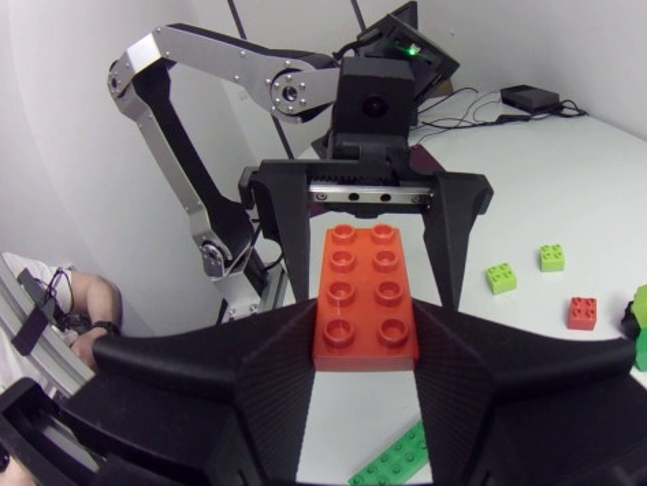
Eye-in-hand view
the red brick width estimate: 3.1 centimetres.
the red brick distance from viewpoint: 10.4 centimetres.
